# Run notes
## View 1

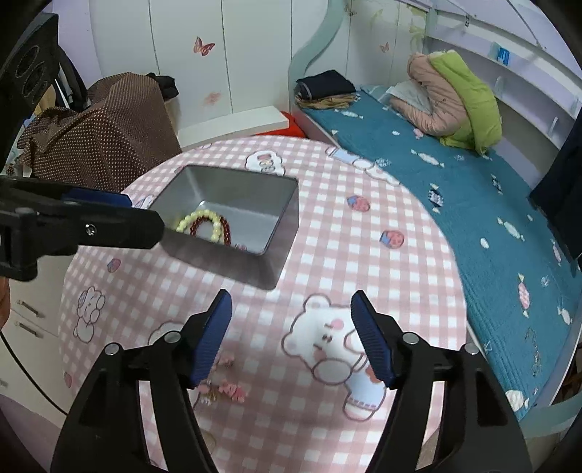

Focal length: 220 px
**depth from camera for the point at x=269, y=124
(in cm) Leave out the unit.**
109.2

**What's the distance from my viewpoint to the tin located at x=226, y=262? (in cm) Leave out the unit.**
19.5

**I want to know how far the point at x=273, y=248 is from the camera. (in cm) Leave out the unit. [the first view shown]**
18.0

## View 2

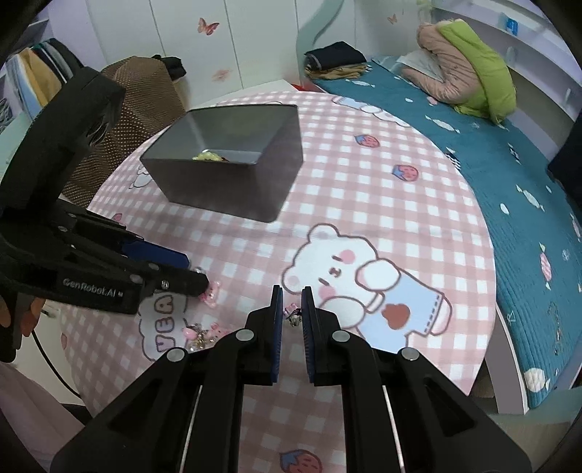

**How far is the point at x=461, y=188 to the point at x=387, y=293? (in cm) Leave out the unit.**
15.7

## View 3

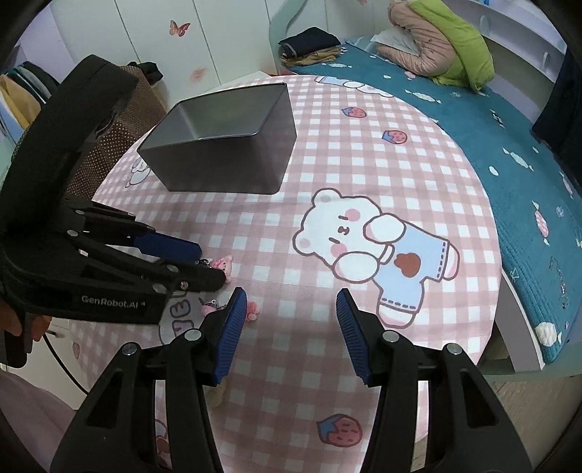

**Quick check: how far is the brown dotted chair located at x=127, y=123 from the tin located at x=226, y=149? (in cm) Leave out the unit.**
66.5

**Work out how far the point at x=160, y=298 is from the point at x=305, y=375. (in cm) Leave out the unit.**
10.5

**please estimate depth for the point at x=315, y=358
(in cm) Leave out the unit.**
13.3

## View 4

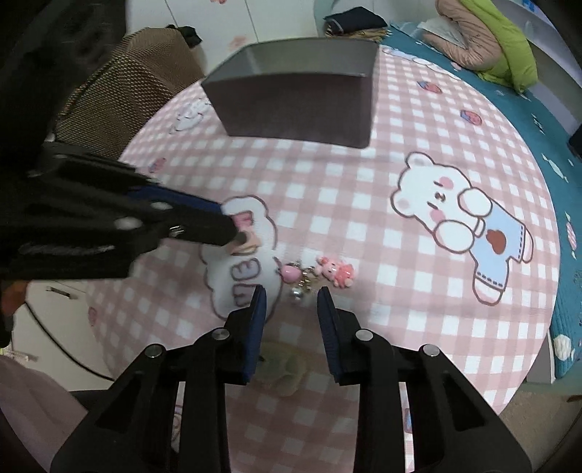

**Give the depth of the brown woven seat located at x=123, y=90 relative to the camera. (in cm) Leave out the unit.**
40.7

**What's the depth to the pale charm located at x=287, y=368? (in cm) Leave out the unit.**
11.3

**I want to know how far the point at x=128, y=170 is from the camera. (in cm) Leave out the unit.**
10.8

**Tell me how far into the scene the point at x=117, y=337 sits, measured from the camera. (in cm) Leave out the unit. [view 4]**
14.3

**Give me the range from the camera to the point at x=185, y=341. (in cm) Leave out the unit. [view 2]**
15.1

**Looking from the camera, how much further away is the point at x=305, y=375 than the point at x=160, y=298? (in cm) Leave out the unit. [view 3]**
5.1

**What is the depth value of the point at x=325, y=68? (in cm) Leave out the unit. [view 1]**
114.2

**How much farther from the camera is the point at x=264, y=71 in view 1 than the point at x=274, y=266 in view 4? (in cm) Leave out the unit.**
94.3

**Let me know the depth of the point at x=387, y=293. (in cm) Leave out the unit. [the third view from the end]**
15.2

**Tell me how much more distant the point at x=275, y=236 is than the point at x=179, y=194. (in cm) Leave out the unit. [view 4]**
3.8

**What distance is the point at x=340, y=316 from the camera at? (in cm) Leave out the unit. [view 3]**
11.4

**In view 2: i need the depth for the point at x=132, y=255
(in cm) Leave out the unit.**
14.0

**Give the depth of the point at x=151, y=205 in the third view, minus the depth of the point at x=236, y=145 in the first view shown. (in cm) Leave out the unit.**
-15.2

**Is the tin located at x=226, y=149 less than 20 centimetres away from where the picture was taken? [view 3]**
Yep.

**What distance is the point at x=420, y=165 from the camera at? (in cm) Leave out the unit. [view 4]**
15.0

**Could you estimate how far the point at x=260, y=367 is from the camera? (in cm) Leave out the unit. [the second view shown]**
6.7

